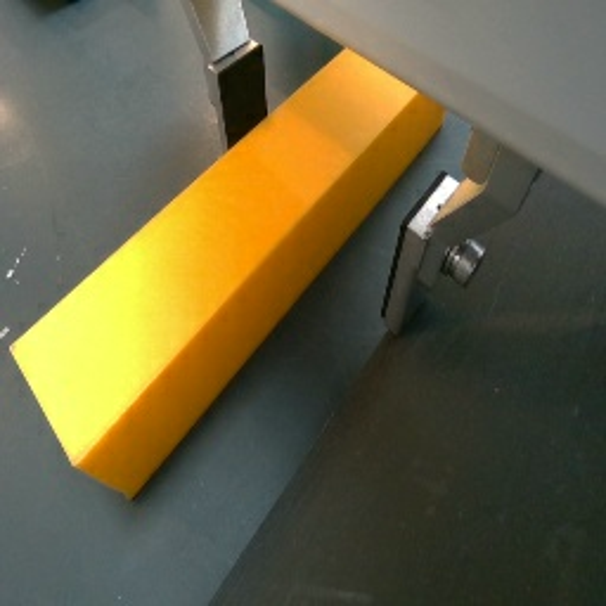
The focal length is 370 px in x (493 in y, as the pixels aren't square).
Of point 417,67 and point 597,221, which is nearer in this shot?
point 417,67

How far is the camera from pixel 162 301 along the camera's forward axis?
0.112m

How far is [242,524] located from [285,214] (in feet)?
0.258

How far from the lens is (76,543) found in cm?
11.9

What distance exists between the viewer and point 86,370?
0.103 metres

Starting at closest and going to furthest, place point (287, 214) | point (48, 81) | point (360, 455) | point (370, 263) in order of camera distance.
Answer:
point (360, 455)
point (287, 214)
point (370, 263)
point (48, 81)

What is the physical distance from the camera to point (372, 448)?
0.103 metres

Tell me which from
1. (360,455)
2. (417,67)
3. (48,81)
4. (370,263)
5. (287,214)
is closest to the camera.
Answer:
(417,67)

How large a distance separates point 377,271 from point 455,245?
6.3cm

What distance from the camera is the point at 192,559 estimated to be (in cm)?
11.7

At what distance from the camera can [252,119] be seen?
15.6 cm

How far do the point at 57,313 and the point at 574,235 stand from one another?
15.5 centimetres

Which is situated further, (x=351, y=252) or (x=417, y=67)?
(x=351, y=252)

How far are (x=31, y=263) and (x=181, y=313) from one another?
0.329ft

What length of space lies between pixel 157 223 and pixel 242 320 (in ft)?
0.124

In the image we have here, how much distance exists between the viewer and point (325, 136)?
0.463 feet

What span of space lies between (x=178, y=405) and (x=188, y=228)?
0.044 meters

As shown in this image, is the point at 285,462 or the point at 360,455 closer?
the point at 360,455

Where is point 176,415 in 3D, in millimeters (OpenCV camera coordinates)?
(-39, 27, 119)

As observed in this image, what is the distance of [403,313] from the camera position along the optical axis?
0.126m

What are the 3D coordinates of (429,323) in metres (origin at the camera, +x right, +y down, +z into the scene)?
(0.045, 0.005, 0.125)

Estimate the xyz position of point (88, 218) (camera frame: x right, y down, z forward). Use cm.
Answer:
(-9.8, -3.0, 17.4)

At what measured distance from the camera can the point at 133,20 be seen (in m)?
0.243
